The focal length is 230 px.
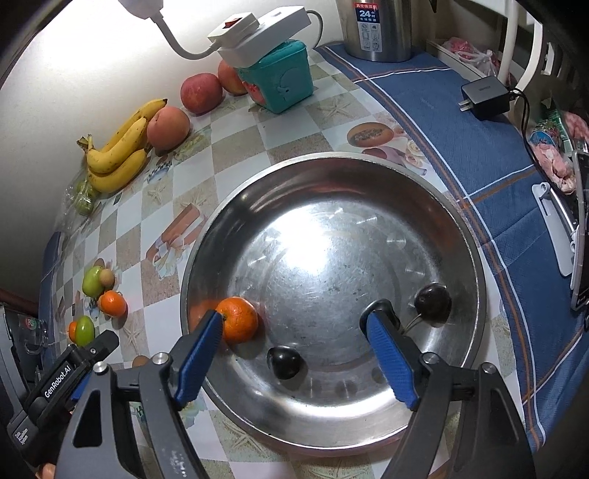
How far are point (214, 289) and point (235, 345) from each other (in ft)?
0.177

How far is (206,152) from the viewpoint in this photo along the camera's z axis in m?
0.270

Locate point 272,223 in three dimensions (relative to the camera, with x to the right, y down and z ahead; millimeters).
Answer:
(-20, -28, 208)

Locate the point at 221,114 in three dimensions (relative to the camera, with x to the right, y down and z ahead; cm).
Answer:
(-11.4, -22.2, 29.8)

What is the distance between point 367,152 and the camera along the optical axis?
0.681 feet

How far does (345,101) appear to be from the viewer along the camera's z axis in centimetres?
24.0

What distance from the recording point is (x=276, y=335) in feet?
0.588

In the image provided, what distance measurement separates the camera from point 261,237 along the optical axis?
20.7cm

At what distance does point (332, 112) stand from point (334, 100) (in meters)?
0.027

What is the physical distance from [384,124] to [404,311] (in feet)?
0.664

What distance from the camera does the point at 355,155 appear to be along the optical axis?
0.564 ft

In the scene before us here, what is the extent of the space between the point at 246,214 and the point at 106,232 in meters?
0.299

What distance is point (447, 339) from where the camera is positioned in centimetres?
13.2

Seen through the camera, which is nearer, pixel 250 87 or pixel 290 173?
pixel 290 173

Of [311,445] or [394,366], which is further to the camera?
[311,445]

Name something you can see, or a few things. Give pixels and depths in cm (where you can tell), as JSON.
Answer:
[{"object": "teal box", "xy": [281, 79], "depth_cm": 21.3}, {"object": "steel basin", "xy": [368, 177], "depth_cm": 17.6}, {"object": "dark cherry", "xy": [285, 362], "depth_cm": 15.1}, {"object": "orange", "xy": [239, 320], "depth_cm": 16.2}, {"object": "white power strip", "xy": [257, 31]}]

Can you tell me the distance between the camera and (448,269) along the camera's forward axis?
147 mm

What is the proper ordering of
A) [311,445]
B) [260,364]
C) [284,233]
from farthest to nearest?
[284,233] > [260,364] > [311,445]
